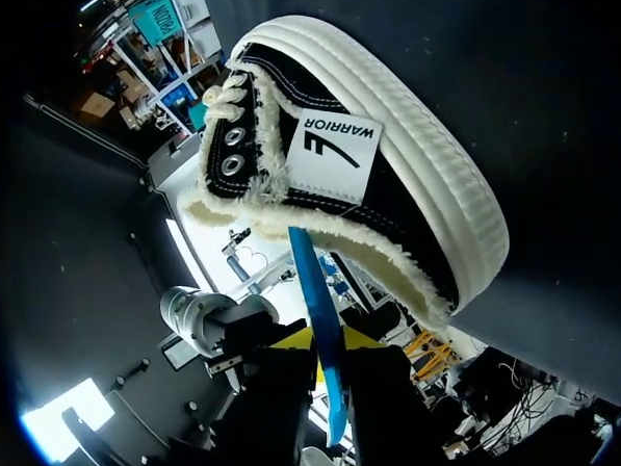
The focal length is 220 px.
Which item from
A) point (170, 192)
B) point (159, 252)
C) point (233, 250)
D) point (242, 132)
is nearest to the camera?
point (242, 132)

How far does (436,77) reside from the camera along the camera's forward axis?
0.198 ft

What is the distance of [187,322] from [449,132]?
0.334 meters

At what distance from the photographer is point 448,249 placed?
7.4 centimetres

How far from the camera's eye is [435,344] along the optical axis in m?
2.553

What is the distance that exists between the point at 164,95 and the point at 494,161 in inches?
116.56

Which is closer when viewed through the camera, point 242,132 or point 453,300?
point 453,300

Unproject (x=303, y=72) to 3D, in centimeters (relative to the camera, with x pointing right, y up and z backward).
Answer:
(-0.5, 8.3, -9.1)

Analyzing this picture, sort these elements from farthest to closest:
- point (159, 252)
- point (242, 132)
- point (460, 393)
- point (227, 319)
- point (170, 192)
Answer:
1. point (170, 192)
2. point (159, 252)
3. point (460, 393)
4. point (227, 319)
5. point (242, 132)

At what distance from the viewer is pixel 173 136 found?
2.783 metres

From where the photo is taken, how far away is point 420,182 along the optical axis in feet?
0.249

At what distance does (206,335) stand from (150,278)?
3.181 meters

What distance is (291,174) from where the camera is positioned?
0.282ft

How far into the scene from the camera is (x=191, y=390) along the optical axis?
197.5 centimetres

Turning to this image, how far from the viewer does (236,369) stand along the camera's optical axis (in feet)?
0.598

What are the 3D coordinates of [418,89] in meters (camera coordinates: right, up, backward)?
(0.047, 0.065, -0.074)

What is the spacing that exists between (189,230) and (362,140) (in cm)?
346.2

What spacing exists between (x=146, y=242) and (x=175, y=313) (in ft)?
10.776

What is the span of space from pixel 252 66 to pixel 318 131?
0.080 metres

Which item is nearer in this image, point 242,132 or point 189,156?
point 242,132

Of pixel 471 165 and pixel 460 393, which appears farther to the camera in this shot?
pixel 460 393

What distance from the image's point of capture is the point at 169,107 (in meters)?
2.043

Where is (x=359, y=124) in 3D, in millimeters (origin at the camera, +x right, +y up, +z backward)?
(19, 44, -78)
